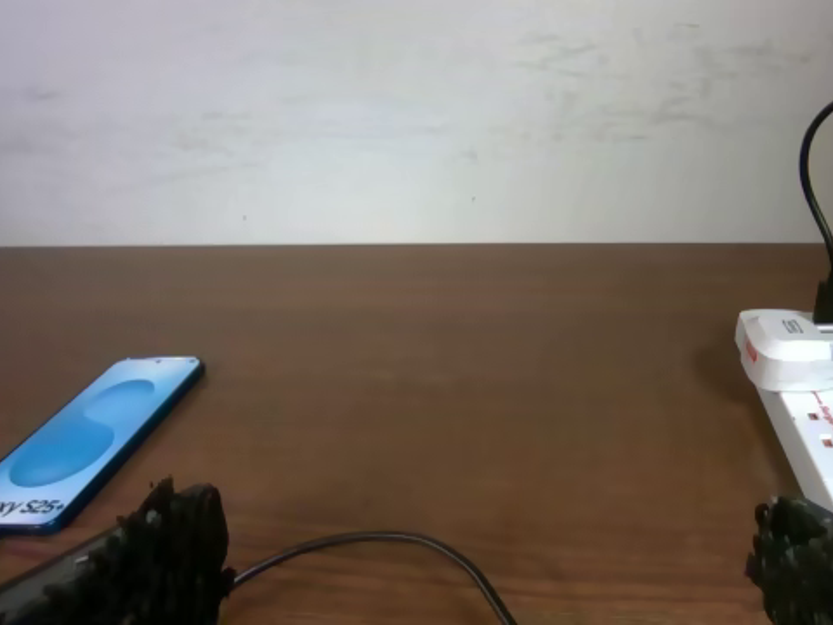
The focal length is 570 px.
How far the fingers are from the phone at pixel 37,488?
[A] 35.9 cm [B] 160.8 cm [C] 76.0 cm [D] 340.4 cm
A
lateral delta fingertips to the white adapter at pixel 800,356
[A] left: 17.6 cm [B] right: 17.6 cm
B
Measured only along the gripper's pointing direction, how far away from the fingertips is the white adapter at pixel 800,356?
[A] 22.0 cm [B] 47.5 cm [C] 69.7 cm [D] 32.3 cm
A
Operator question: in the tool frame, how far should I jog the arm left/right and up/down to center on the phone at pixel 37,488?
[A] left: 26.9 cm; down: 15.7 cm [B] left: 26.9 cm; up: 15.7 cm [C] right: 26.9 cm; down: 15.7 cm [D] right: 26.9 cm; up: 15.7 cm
A
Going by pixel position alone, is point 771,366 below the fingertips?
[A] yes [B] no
B
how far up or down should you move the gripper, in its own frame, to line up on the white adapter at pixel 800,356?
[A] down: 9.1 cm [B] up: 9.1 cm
A
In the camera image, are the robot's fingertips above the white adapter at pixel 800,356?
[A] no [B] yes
A
